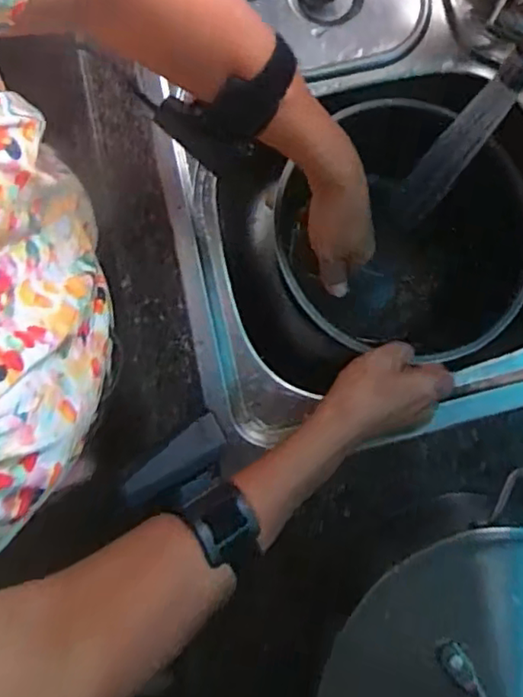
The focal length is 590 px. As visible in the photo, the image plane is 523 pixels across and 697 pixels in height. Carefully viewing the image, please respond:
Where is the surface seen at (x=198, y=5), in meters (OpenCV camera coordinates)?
(-0.034, -0.189, 0.293)

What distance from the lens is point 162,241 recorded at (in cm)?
51.3

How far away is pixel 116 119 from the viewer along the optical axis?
513 mm

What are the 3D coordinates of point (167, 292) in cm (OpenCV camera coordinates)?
(-7.5, -5.7, 51.3)

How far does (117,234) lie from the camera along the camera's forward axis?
510mm

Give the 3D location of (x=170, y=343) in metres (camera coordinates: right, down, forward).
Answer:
(-0.072, -0.015, 0.521)

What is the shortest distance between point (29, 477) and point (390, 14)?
1.592 feet

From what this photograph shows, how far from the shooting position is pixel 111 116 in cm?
51.2

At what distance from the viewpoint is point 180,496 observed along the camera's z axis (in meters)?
0.415

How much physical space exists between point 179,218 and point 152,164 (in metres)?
0.054

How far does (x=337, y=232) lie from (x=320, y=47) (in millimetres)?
207

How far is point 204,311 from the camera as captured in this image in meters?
0.519

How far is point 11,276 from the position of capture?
334 mm

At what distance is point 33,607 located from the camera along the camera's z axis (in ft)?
1.213

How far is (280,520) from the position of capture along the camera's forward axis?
428mm
